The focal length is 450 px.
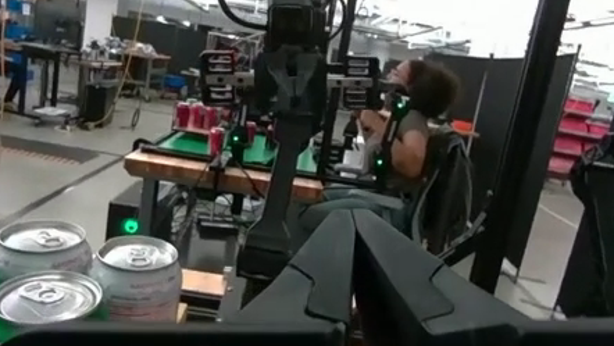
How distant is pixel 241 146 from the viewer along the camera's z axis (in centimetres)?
191.0

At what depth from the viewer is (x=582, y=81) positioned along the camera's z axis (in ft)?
16.218

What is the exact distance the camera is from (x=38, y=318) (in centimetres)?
23.0

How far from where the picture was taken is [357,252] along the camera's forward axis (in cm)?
8.6

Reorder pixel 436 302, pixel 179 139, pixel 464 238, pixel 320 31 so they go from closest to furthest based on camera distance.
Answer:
pixel 436 302, pixel 320 31, pixel 464 238, pixel 179 139

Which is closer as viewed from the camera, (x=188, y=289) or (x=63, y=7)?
(x=188, y=289)

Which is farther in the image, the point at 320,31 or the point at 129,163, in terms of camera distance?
the point at 129,163

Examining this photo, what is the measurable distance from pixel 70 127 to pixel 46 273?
5612 mm

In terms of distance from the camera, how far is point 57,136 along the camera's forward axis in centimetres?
478.5

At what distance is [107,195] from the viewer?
3508mm

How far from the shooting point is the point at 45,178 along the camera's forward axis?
3.618 meters

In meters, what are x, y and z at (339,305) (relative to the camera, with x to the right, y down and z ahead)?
(0.005, 0.018, 0.063)

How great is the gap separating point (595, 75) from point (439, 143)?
13.027ft

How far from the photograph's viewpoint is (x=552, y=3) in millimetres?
643

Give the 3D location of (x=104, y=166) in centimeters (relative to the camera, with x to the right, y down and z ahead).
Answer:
(-185.5, -6.8, 414.2)

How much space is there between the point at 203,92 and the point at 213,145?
5.029 ft

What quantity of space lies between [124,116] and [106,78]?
60.3cm

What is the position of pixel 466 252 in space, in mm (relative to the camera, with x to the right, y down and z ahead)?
(263, 130, 746)

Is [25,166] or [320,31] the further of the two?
[25,166]

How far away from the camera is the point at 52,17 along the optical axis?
5.050 meters

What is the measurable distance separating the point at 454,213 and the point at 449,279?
2162mm

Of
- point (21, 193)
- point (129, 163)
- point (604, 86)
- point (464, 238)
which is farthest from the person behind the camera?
point (604, 86)

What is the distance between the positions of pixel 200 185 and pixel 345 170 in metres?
0.774
